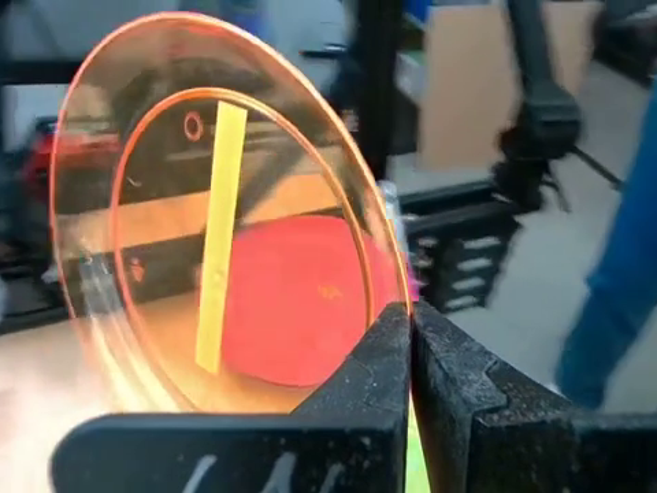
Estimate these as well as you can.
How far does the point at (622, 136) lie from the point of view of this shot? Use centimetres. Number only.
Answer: 227
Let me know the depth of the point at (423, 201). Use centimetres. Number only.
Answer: 59
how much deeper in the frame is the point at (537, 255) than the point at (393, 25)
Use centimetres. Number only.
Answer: 120
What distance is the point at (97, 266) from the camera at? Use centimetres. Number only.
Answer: 18
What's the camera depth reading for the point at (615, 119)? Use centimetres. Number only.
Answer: 239
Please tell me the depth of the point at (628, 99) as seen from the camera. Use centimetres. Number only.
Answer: 260
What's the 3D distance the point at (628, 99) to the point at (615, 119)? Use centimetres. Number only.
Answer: 36
